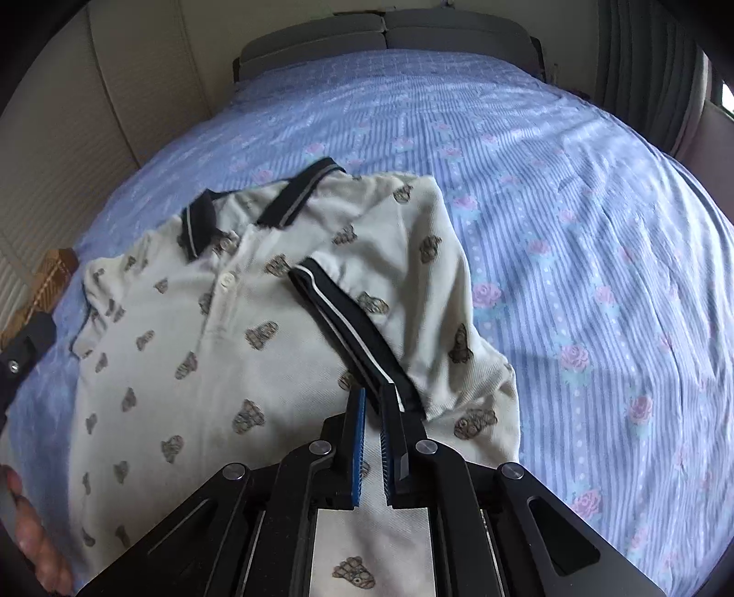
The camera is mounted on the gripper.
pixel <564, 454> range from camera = 11.0 cm
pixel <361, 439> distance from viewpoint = 8.6 cm
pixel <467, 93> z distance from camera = 44.6 cm
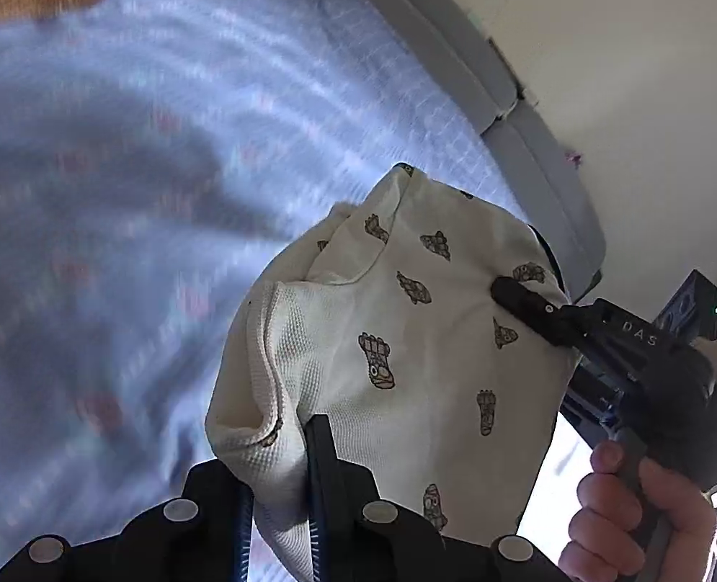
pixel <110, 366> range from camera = 16.1 cm
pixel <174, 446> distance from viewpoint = 17.0 cm
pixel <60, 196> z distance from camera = 17.5 cm
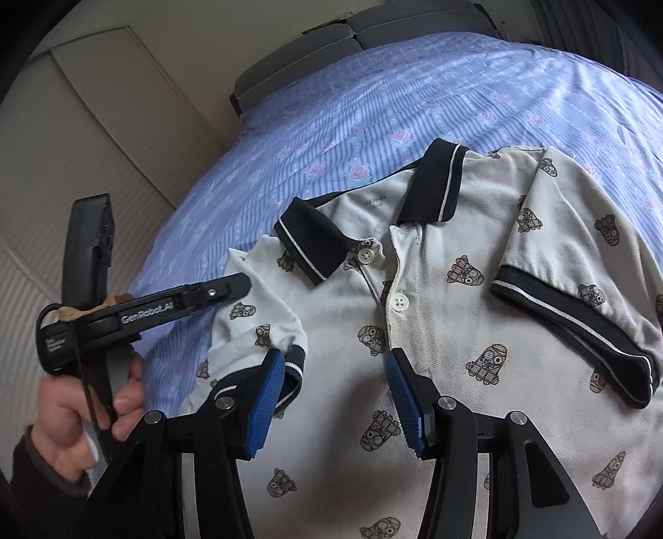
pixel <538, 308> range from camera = 10.0 cm
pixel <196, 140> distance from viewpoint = 156.0 cm
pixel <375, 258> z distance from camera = 16.7 cm
